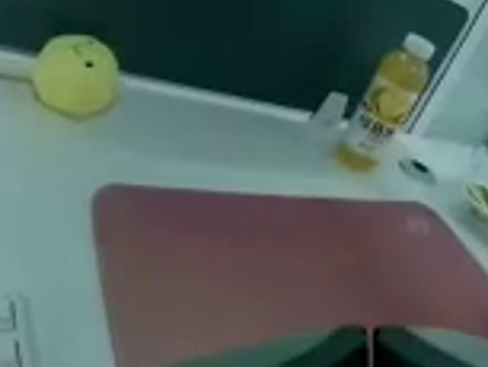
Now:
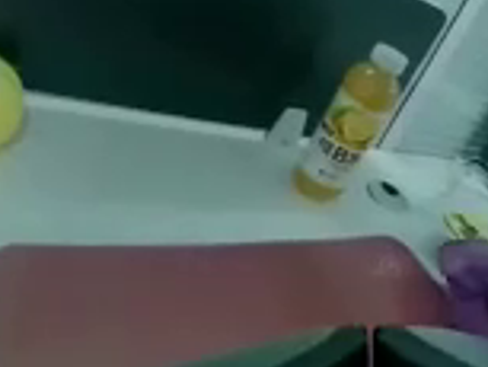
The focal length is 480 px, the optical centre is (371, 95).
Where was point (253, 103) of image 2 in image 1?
[301, 88]
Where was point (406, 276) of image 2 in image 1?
[436, 236]
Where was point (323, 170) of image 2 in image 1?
[363, 143]
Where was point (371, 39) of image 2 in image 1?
[403, 31]
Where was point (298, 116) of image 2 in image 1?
[339, 100]
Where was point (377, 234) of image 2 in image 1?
[411, 200]
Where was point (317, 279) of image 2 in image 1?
[358, 230]
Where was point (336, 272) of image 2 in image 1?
[374, 227]
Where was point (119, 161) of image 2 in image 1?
[190, 130]
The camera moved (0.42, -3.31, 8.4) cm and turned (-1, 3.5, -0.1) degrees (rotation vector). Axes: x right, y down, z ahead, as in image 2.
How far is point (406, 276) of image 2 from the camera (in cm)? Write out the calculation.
In image 1: (436, 236)
Lens distortion: too large to triangulate
Estimated depth ≈ 50.9 cm
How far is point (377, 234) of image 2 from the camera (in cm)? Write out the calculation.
In image 1: (411, 200)
Lens distortion: small
With the camera's turn undone = (411, 200) rotated by (1, -3.5, 0.1) degrees = (381, 191)
Shift in y = 191 - 234 = -43 px
Pixels from centre = 191 - 95 = 96 px
Depth = (focal length * move down - pixels from centre * move ahead) / shift = (480 * (-3.31) - 96 * 8.4) / (-43) = (-1588.8 - 806.4) / (-43) = -2395.2 / (-43) = 55.7 cm
